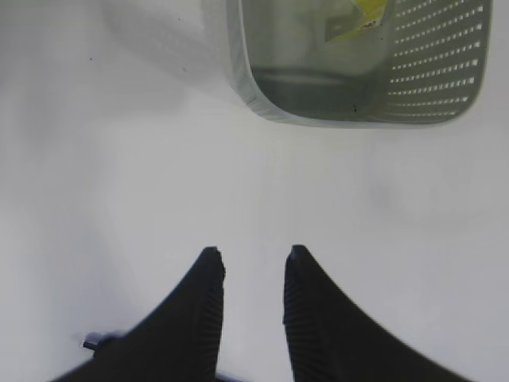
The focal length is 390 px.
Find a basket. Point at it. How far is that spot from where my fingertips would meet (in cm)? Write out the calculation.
Where the fingertips would meet: at (252, 257), depth ≈ 12.1 cm
Basket: at (262, 96), depth ≈ 21.1 cm
Ahead = object depth − fingertip depth = 21.1 − 12.1 = 9.0 cm
Right of the fingertips ≈ 0.5 cm
Down from the fingertips ≈ -6.8 cm
Distance = √(ahead² + right² + down²) = √(9.0² + 0.5² + (-6.8)²) = 11.3 cm
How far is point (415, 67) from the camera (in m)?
0.296
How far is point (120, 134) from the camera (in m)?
0.279
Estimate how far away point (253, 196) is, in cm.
30.1
